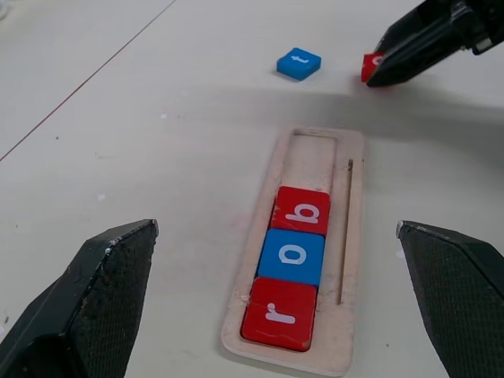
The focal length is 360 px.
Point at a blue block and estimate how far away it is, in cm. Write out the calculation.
Position in the image: (292, 254)
Endpoints: (263, 250), (321, 261)
Apparent size = √((321 − 263)² + (261 − 250)²) = 59 px
Physical size ≈ 2.9 cm
Distance from the camera = focal length × physical size / apparent size = 360 × 2.9 / 59 = 17.7 cm
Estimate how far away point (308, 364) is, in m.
0.14
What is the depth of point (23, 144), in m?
0.25
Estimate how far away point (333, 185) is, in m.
0.21
